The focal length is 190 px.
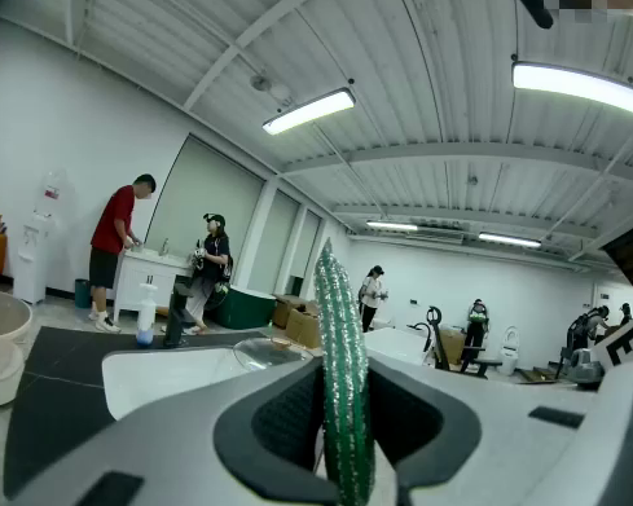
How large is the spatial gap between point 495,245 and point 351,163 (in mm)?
3724

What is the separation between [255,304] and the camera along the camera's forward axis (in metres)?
3.03

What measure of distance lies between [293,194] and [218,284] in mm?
2533

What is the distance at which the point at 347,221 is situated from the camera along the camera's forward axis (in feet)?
16.67

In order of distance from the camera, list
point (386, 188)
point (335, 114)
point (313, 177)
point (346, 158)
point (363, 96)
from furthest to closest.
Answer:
point (313, 177)
point (386, 188)
point (346, 158)
point (335, 114)
point (363, 96)

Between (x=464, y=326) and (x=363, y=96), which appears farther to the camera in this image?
(x=464, y=326)

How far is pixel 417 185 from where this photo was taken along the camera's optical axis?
290.5 cm

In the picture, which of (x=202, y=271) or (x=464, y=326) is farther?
(x=464, y=326)

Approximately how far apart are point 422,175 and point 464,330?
133.76 inches

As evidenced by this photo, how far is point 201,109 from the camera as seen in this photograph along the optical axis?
2.27 metres

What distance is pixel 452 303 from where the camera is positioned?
3.72m

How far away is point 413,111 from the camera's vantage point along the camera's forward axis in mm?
1635

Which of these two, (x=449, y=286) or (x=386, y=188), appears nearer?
(x=386, y=188)

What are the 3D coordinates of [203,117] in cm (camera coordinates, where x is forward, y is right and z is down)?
(234.0, -164.2, -193.2)

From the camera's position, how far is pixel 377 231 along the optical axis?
4918 mm

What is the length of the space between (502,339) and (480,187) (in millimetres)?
3372

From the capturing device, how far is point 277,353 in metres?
0.64

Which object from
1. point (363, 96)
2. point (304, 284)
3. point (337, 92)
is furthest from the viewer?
point (304, 284)

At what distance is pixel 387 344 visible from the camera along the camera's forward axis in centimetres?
190.3

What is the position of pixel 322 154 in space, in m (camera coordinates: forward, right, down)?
(2.949, 0.077, -1.567)

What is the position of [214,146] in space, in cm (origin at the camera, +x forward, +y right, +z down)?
(278.9, -164.6, -168.0)

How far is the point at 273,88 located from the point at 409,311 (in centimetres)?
478.8

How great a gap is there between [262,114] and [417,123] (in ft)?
6.45
